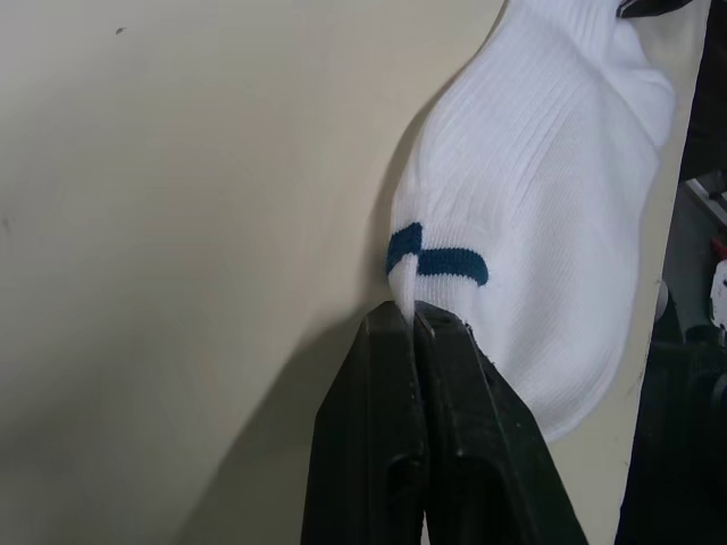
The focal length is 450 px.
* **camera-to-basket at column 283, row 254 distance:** Not in view.
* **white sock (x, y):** column 534, row 203
